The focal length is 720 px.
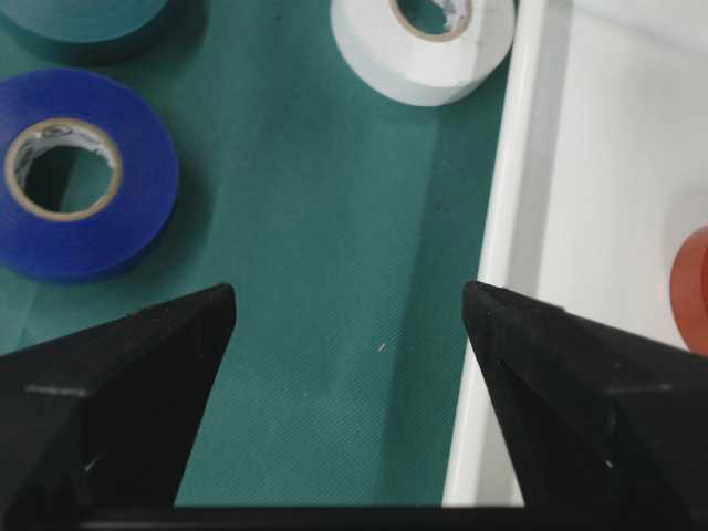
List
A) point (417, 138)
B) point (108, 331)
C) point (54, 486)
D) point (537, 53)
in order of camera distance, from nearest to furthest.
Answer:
point (54, 486) < point (108, 331) < point (537, 53) < point (417, 138)

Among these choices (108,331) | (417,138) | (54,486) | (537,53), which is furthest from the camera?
(417,138)

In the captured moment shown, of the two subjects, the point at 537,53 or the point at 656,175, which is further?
the point at 656,175

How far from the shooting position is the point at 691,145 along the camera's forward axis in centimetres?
33.0

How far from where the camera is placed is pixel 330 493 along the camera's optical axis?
0.26m

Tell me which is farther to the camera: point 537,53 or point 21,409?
point 537,53

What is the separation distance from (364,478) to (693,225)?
0.19 meters

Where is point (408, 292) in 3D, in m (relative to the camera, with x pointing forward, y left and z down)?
(0.284, -0.023, 0.007)

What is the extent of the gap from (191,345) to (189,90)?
0.18 metres

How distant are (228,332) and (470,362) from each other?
0.11m

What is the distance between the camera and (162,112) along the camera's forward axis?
0.902ft

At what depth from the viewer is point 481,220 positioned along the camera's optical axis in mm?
298

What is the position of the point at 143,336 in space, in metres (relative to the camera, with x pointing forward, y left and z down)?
(0.112, 0.032, 0.010)

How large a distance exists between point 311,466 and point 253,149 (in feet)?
0.40

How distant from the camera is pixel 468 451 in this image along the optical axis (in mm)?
232

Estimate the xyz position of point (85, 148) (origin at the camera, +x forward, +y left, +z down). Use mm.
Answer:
(264, 97, -46)

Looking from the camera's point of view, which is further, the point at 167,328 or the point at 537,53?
the point at 537,53

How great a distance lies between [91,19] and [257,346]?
0.13 meters

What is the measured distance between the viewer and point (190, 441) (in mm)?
131

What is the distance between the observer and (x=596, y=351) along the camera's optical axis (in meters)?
0.10

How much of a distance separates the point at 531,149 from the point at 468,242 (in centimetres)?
5.2

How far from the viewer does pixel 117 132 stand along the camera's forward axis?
0.821 ft

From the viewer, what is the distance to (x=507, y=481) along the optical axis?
0.895 feet
